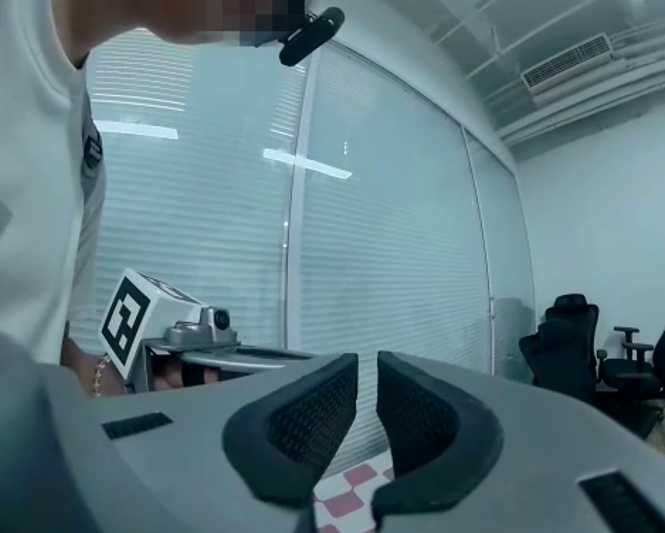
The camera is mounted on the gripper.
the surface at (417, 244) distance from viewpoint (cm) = 80
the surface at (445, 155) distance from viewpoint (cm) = 100
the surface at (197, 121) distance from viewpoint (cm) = 49
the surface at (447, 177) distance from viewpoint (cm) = 97
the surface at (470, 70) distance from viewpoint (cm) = 147
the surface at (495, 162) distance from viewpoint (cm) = 144
